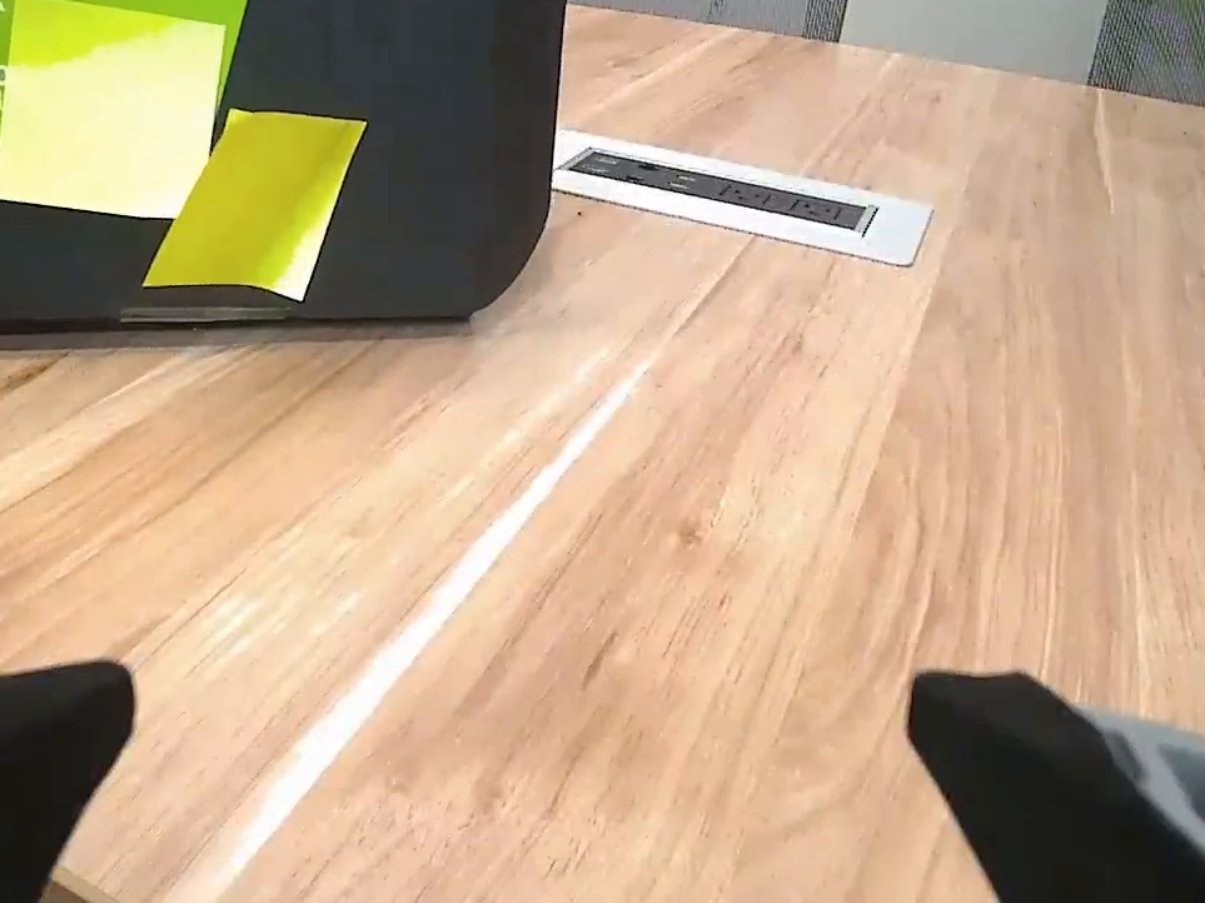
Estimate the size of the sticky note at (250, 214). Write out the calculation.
Physical span ≈ 7.1 cm
Edge pixels: (227, 284), (285, 112)
Span in pixels = sqrt((285 - 227)^2 + (284 - 112)^2) = 182 px
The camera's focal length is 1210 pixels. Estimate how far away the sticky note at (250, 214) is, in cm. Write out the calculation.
Distance = focal length * physical span / span in pixels = 1210 * 7.1 / 182 = 47.2 cm
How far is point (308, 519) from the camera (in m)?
0.391
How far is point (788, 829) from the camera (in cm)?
28.8
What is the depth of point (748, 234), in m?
0.672
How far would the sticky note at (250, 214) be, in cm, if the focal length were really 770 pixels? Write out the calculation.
Distance = focal length * physical span / span in pixels = 770 * 7.1 / 182 = 30.0 cm
